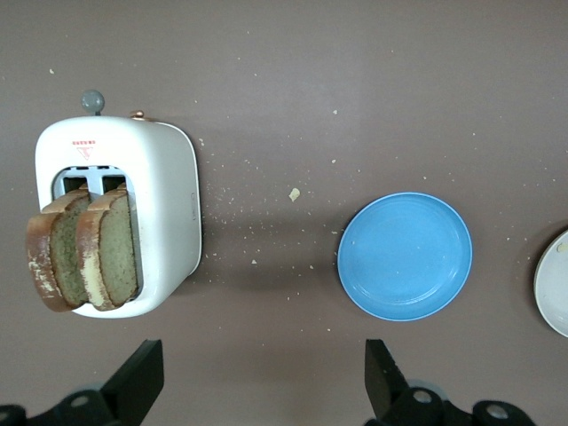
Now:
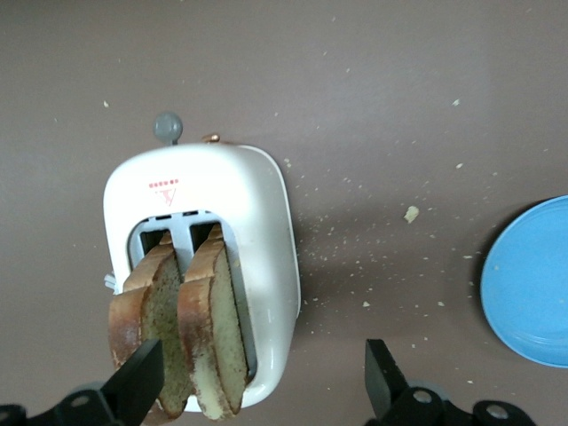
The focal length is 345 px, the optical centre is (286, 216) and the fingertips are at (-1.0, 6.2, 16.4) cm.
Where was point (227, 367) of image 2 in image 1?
[112, 274]
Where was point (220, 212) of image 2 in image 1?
[125, 169]
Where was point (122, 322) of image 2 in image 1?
[36, 231]
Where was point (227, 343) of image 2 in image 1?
[118, 261]
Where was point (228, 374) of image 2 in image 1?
[112, 278]
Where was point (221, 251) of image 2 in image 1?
[122, 197]
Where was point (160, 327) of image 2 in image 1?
[67, 242]
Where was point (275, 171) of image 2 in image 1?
[187, 147]
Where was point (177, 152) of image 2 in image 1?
[97, 121]
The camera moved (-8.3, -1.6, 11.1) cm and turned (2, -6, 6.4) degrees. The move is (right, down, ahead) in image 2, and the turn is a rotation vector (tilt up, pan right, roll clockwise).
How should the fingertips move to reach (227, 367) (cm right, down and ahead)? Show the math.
Same point in image 1: (112, 274)
Lens distortion: small
Without the rotation = (112, 274) rotated by (-2, 6, -6.4) degrees = (162, 300)
Parallax in y = 300 - 367 = -67 px
Pixels from centre = 300 - 216 = 84 px
Depth = (focal length × move down - pixels from centre × move ahead) / parallax = (345 × (-1.6) - 84 × 11.1) / (-67) = (-552 - 932.4) / (-67) = -1484.4 / (-67) = 22.2 cm
Right of the camera = (x - centre x) × depth / focal length = (227 - 286) × 22.2 / 345 = -3.8 cm
Down from the camera = (y - centre y) × depth / focal length = (367 - 216) × 22.2 / 345 = 9.7 cm
Offset = (right, down, depth) - fingertips = (-3.8, 9.7, 22.2) - (-1.0, 6.2, 16.4) = (-2.8, 3.5, 5.8) cm
Is that point where the fingertips would close? no
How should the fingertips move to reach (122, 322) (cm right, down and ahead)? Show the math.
Same point in image 1: (36, 231)
Lens distortion: small
Without the rotation = (36, 231) rotated by (-2, 6, -6.4) degrees = (90, 266)
Parallax in y = 266 - 322 = -56 px
Pixels from centre = 266 - 216 = 50 px
Depth = (focal length × move down - pixels from centre × move ahead) / parallax = (345 × (-1.6) - 50 × 11.1) / (-56) = (-552 - 555) / (-56) = -1107 / (-56) = 19.8 cm
Right of the camera = (x - centre x) × depth / focal length = (122 - 286) × 19.8 / 345 = -9.4 cm
Down from the camera = (y - centre y) × depth / focal length = (322 - 216) × 19.8 / 345 = 6.1 cm
Offset = (right, down, depth) - fingertips = (-9.4, 6.1, 19.8) - (-1.0, 6.2, 16.4) = (-8.4, -0.1, 3.4) cm
Is that point where the fingertips would close? no
